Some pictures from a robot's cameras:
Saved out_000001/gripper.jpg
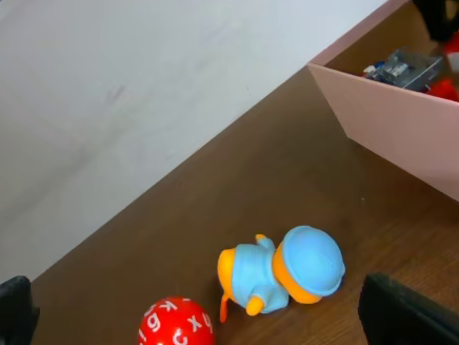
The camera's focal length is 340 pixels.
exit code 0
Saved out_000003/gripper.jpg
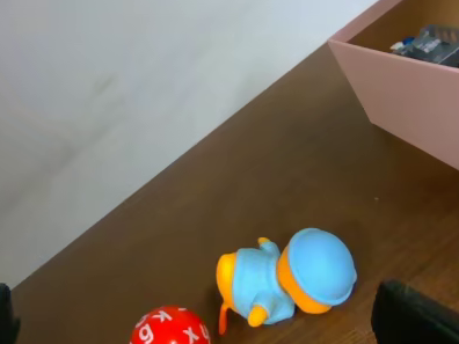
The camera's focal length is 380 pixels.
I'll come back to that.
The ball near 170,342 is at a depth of 26.3 cm.
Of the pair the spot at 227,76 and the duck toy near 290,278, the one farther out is the spot at 227,76.
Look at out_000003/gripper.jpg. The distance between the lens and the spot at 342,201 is 34.8 cm.
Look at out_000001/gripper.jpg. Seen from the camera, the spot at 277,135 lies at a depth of 50.4 cm.
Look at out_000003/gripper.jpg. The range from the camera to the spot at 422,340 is 8.0 cm.
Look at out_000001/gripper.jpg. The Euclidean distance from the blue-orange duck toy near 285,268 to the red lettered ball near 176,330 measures 9.6 cm.
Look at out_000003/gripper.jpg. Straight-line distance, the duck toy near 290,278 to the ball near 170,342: 9.5 cm.
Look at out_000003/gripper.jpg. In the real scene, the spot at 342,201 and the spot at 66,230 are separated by 49.4 cm, point to point.
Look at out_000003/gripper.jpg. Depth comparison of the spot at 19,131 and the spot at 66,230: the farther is the spot at 66,230.
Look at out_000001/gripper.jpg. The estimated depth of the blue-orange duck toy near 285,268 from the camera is 26.5 cm.
